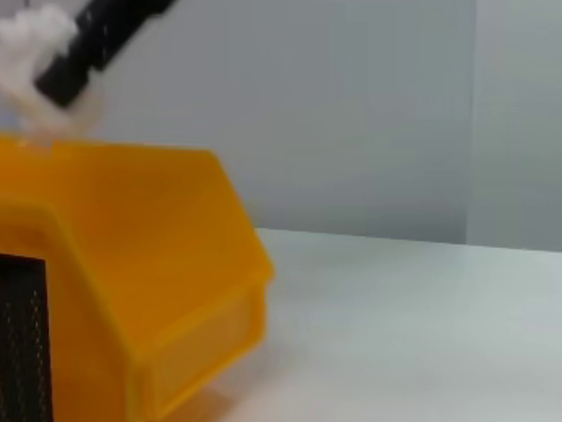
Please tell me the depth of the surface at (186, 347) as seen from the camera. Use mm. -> Somewhere near 430 millimetres.
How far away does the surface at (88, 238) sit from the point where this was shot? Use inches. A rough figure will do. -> That's 21 inches.
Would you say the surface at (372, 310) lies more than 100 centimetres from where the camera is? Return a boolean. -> False
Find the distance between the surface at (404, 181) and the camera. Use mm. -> 848 millimetres.
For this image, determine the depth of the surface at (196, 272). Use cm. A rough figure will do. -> The surface at (196, 272) sits about 51 centimetres away.
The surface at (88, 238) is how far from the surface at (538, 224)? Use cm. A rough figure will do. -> roughly 219 centimetres
